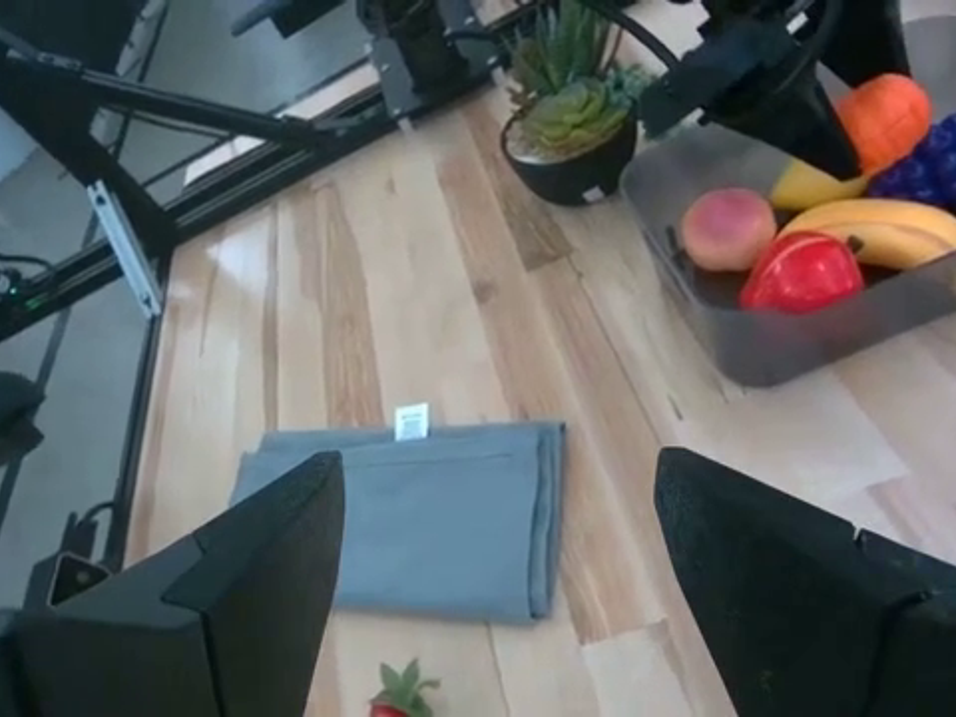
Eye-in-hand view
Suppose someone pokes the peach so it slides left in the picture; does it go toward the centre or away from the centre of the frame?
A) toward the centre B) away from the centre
A

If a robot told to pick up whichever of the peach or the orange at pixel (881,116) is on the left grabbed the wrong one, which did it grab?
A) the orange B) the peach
A

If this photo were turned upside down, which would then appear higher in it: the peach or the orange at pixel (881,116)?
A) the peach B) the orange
A

